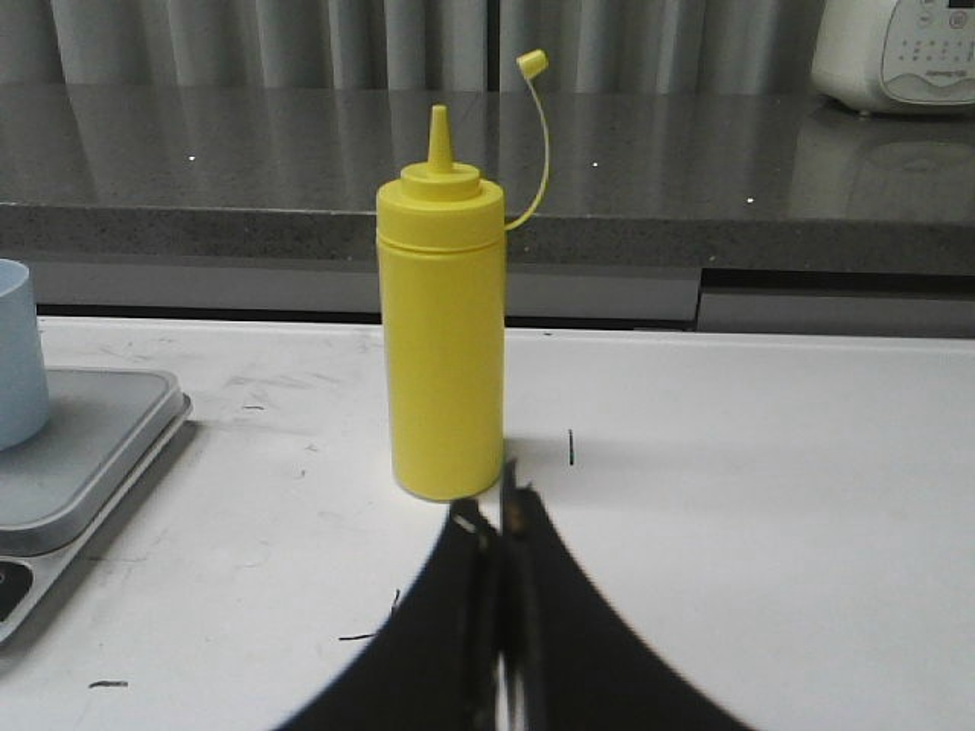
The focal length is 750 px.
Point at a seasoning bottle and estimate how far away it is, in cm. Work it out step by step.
Location: (444, 355)
Endpoints: (441, 105), (441, 500)
Span in the image = 500 - 105 = 395 px
Physical span ≈ 20.0 cm
Distance from the camera = focal length · physical span / span in the image = 750 · 20.0 / 395 = 38.0 cm
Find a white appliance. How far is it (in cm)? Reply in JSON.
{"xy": [899, 52], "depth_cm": 82.6}
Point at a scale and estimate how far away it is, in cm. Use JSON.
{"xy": [76, 459], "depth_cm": 38.2}
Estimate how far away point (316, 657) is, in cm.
31.5
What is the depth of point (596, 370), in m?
0.530
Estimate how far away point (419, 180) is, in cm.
33.6
